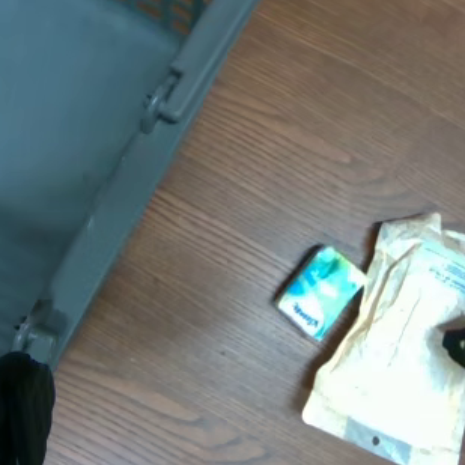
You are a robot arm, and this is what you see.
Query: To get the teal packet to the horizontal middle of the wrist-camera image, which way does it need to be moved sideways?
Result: left
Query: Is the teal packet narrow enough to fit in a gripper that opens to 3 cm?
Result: no
